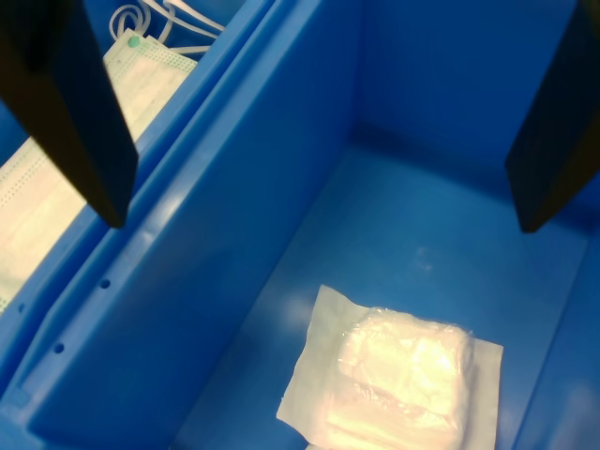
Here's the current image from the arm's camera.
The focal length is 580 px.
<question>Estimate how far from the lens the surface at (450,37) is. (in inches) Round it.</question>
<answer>Depth: 9 inches.</answer>
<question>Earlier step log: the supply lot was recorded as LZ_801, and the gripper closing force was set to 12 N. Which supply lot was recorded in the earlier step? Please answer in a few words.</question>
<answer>Supply lot LZ_801</answer>
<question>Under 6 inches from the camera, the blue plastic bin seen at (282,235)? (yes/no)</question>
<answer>no</answer>
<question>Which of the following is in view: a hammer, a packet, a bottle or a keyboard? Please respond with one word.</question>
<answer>Packet</answer>
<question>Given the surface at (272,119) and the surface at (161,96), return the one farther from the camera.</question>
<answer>That's the surface at (161,96).</answer>
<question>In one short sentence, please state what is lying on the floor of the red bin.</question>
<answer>The bin is blue rather than red, and a white packet in a clear wrapper lies on its floor.</answer>
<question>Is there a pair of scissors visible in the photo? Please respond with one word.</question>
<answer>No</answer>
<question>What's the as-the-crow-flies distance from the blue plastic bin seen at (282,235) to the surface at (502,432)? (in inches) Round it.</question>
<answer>Around 5 inches, point to point.</answer>
